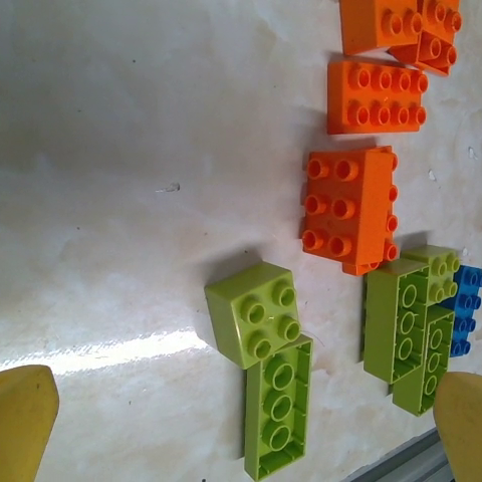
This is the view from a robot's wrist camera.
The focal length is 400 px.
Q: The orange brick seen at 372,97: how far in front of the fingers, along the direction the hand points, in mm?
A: 130 mm.
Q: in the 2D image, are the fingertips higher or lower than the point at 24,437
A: Higher.
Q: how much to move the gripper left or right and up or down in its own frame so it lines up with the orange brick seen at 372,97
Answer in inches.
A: Right: 2.3 in, up: 2.1 in.
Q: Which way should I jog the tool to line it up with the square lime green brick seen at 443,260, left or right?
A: Right.
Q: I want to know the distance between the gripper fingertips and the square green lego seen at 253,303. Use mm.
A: 56 mm.
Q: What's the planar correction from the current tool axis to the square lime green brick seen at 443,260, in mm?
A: Right: 118 mm, down: 41 mm.
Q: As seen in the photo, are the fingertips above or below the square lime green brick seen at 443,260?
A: Below.
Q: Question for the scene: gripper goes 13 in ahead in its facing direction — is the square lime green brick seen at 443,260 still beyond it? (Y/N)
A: N.
